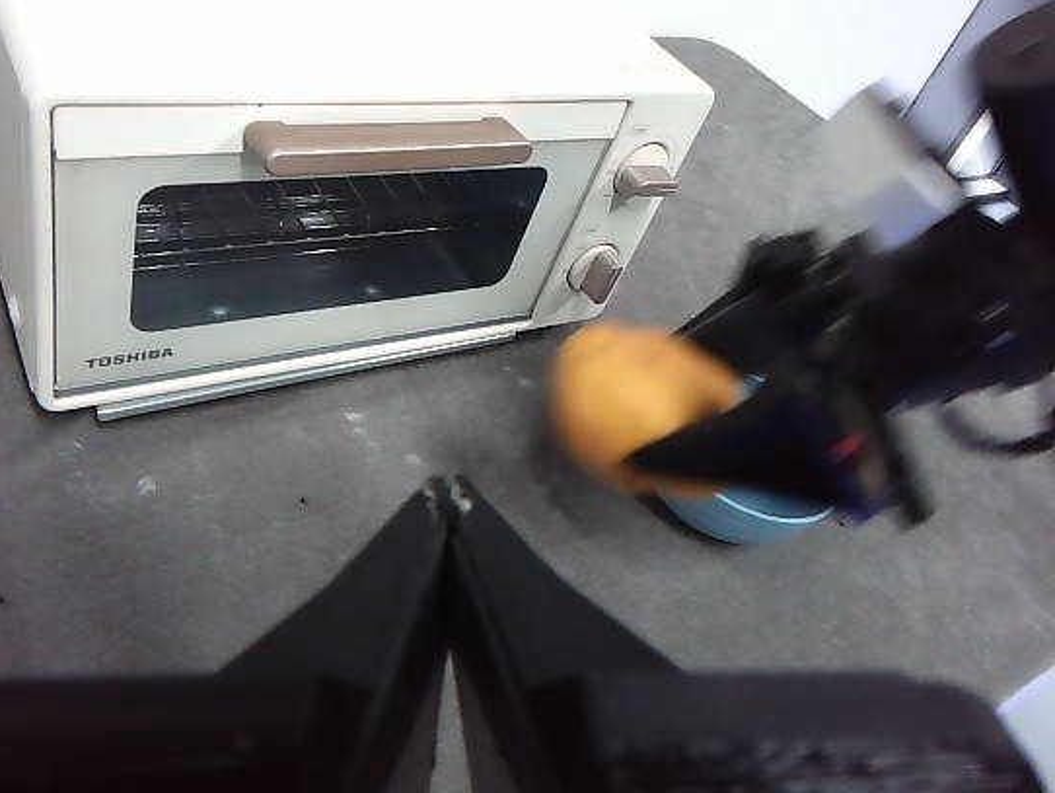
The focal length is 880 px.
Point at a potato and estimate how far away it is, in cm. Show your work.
Position in the image: (637, 406)
Endpoints: (620, 486), (660, 329)
Span in pixels = √((660 − 620)² + (486 − 329)²) = 162 px
True span ≈ 7.7 cm
Depth = focal length × true span / span in pixels = 880 × 7.7 / 162 = 41.8 cm
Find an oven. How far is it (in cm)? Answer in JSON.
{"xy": [318, 151], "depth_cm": 36.5}
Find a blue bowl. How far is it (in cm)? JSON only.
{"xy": [744, 511], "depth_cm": 48.1}
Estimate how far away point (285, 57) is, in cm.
39.1
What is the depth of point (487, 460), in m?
0.527
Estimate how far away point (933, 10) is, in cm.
148.4
